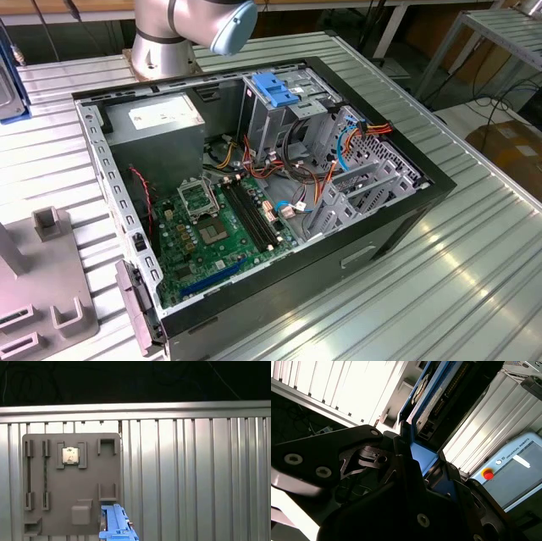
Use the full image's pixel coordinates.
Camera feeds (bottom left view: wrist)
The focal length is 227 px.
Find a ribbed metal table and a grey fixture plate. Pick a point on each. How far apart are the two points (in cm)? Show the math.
Ribbed metal table: pixel (205, 490), depth ≈ 49.0 cm
Grey fixture plate: pixel (70, 484), depth ≈ 47.7 cm
Offset in the image plane ≈ 29.2 cm
Depth offset = 49.0 - 47.7 = 1.3 cm
Distance = √(offset in the image plane² + depth offset²) = √(29.2² + 1.3²) = 29.2 cm
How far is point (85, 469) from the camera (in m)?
0.476
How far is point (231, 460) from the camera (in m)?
0.492
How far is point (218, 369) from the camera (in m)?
1.334
